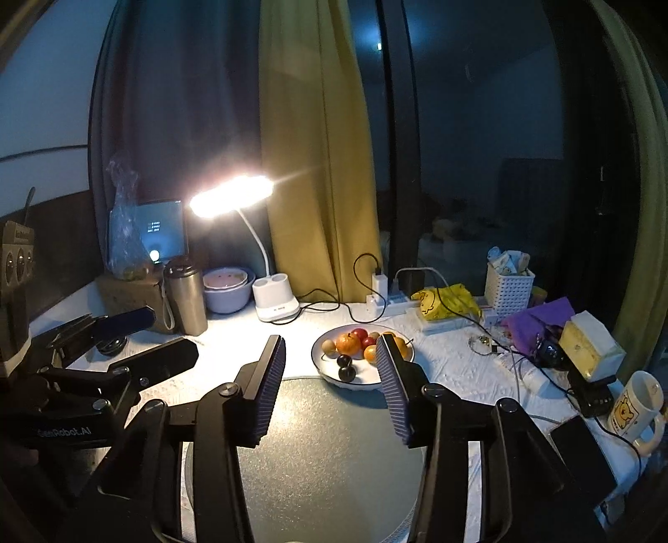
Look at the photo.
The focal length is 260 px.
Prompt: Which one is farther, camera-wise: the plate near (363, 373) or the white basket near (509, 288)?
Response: the white basket

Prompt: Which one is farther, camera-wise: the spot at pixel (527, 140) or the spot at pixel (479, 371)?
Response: the spot at pixel (527, 140)

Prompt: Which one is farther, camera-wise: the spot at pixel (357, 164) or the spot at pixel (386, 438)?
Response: the spot at pixel (357, 164)

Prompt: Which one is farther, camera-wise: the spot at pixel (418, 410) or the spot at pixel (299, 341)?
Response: the spot at pixel (299, 341)

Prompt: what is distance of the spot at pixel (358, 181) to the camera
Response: 51 cm

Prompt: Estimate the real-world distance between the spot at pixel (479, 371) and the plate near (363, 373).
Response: 21 cm

